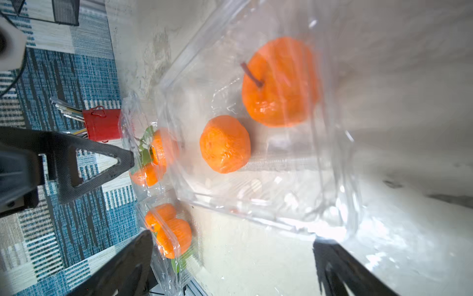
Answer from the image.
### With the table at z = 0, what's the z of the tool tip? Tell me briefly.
The tips are 3.4 inches up.

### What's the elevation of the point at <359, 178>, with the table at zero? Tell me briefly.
It's 0.0 inches up.

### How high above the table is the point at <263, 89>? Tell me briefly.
It's 1.2 inches up.

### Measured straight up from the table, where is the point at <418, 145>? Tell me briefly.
Its height is 0.0 inches.

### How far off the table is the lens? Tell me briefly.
It's 5.6 inches up.

